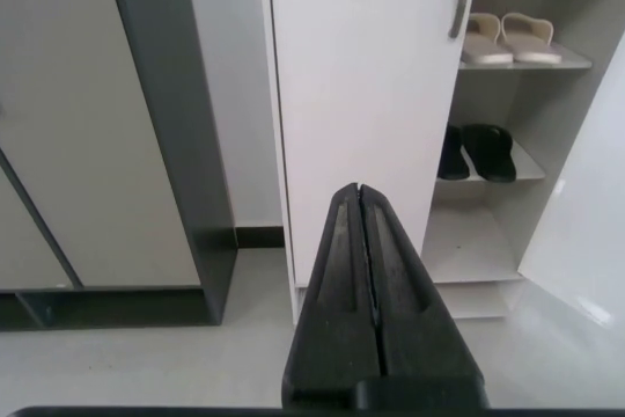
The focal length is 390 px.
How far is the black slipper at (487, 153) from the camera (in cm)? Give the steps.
Real size: about 7.7 cm
Endpoints: (469, 155), (510, 151)
Apparent size = sqrt((510 - 469)^2 + (155 - 151)^2) = 41 px
Depth = focal length * real size / apparent size = 390 * 7.7 / 41 = 73.2 cm
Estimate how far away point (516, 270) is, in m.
0.807
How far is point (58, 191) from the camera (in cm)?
63.9
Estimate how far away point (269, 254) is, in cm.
104.0
